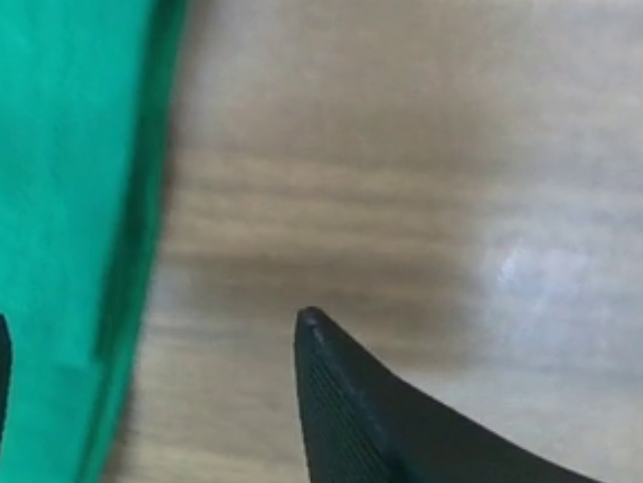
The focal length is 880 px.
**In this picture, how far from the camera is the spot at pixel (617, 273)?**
6.6 in from the camera.

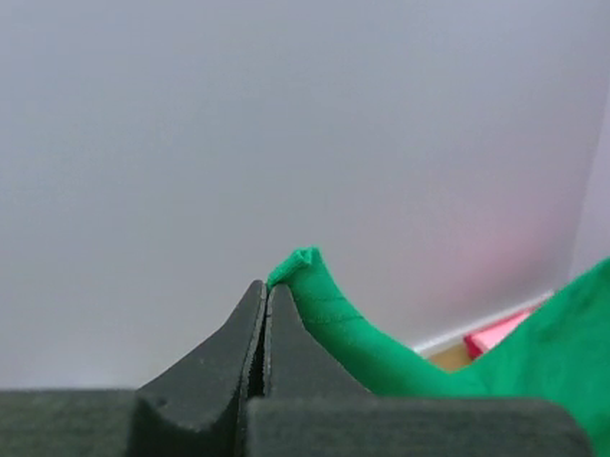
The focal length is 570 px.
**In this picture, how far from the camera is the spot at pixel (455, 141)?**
33.0 in from the camera.

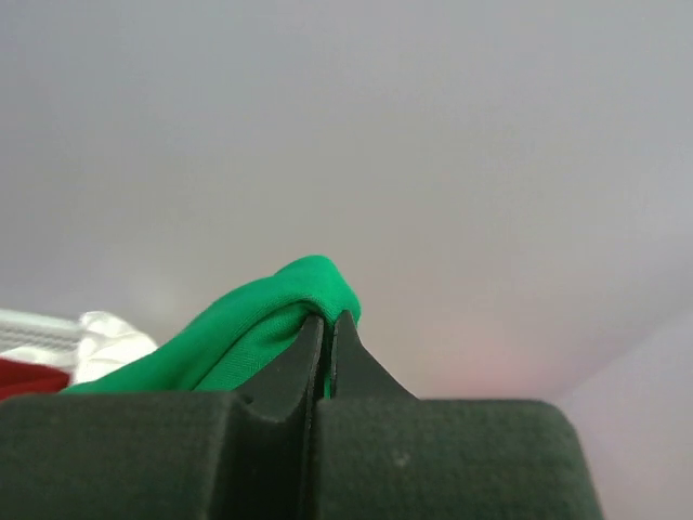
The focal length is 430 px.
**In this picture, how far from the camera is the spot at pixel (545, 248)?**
24.5 in from the camera.

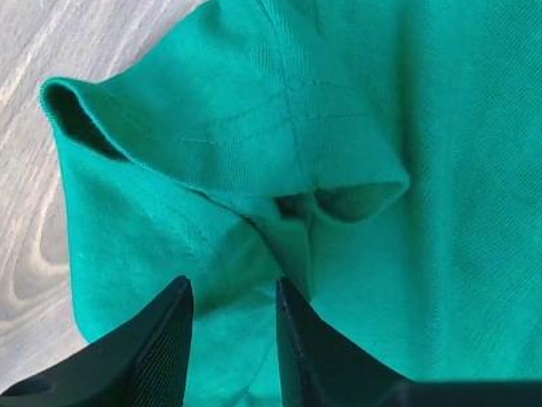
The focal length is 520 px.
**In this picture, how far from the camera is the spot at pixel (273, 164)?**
4.4 in from the camera.

